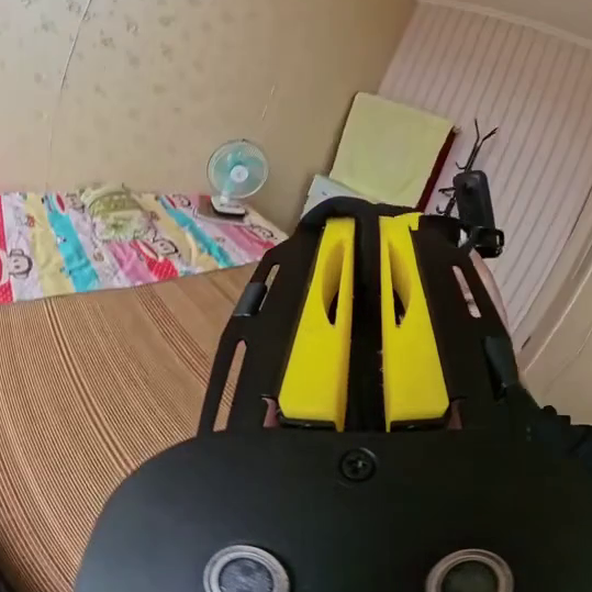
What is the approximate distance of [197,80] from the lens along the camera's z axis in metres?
1.640

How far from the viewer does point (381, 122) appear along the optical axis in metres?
2.597

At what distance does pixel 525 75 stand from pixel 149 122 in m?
3.282

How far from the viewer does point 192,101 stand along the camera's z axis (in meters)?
1.715

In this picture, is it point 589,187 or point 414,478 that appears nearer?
point 414,478

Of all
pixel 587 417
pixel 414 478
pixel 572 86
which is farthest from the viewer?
pixel 572 86

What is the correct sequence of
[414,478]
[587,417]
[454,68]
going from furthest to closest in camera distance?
[454,68] → [587,417] → [414,478]

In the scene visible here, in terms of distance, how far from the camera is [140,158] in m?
1.722

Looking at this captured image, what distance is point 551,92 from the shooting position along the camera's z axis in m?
1.771

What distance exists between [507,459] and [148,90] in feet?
6.833

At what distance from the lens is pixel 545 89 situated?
1.801 meters

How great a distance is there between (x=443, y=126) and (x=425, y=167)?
0.425 m

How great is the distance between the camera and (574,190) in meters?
1.947

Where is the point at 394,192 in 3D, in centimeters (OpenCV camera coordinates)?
(93.7, -98.3, 274.7)

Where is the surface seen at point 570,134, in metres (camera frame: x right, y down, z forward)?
(2.501, -1.404, 1.802)

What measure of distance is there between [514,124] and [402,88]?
4.181ft

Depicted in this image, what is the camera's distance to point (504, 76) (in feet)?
6.543

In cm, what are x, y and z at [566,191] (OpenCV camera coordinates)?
(248.2, -86.9, 200.5)

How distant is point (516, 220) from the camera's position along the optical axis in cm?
238.7

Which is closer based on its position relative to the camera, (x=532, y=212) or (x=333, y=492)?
(x=333, y=492)

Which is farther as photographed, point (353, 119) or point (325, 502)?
point (353, 119)

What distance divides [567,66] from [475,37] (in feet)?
3.381

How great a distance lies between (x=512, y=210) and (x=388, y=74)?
2029mm
